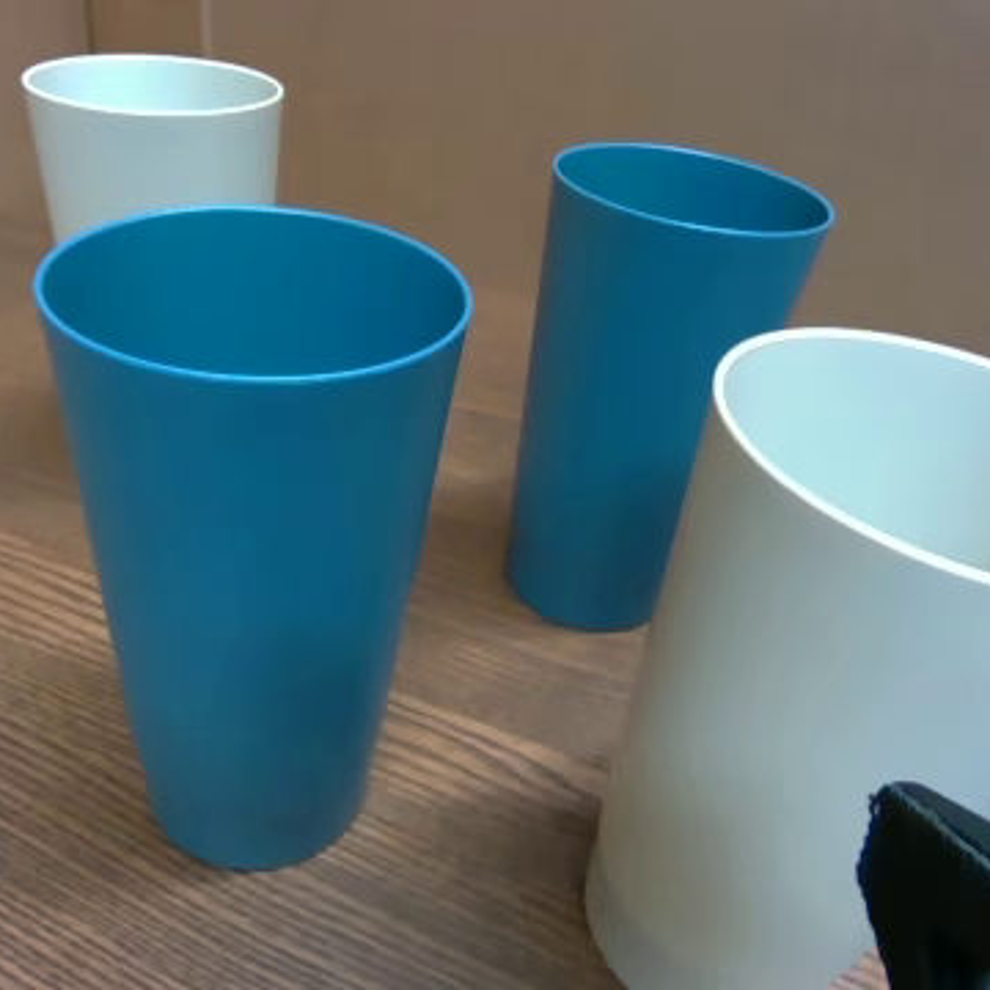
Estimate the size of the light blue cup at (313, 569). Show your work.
Real size ~ 16.3 cm
Opposite edges: (233, 206), (362, 789)
Size in pixels = sqrt((362 - 233)**2 + (789 - 206)**2) = 597 px
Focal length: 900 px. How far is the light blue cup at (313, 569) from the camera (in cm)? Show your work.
Distance from the camera = focal length * real size / size in pixels = 900 * 16.3 / 597 = 24.6 cm
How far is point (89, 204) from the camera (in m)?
0.323
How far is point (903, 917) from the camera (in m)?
0.088
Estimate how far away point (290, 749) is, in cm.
22.1
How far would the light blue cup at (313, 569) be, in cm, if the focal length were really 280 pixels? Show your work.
Distance from the camera = focal length * real size / size in pixels = 280 * 16.3 / 597 = 7.6 cm
